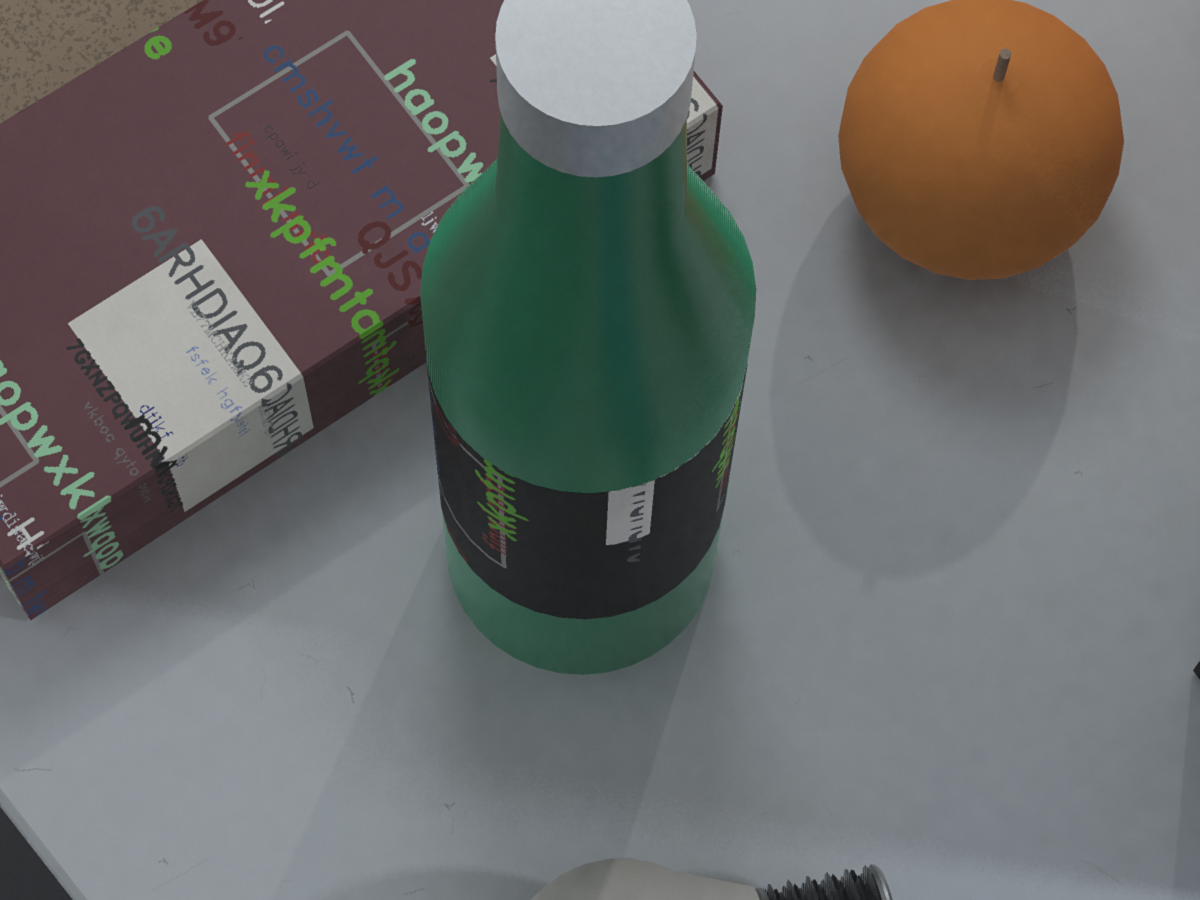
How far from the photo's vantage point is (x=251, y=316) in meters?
0.64

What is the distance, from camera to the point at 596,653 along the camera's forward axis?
632 millimetres

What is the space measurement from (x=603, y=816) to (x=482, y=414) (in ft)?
0.47

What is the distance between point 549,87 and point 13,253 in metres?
0.24

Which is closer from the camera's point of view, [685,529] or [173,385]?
[685,529]

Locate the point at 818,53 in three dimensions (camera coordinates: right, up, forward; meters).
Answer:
(0.052, 0.094, 0.702)

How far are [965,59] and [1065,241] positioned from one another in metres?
0.05

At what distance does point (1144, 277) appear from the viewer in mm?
682

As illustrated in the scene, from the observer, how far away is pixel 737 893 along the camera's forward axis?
59.4 centimetres

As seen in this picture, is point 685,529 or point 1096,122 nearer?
point 685,529

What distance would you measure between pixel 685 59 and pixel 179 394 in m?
0.22

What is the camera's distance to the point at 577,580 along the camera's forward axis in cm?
58.5

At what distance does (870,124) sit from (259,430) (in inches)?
5.85

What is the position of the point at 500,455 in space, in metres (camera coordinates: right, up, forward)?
(-0.018, -0.001, 0.533)

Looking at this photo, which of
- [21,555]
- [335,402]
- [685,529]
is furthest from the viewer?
[335,402]

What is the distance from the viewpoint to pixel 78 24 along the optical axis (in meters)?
0.70

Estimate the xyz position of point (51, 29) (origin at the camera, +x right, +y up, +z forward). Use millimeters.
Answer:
(-129, 99, 696)

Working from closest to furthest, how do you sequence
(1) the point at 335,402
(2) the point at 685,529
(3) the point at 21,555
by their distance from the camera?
(2) the point at 685,529
(3) the point at 21,555
(1) the point at 335,402

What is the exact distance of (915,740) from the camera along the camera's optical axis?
642 millimetres

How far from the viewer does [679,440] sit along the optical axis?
527mm

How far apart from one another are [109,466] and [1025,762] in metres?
0.21

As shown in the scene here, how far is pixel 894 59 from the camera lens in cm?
64.5
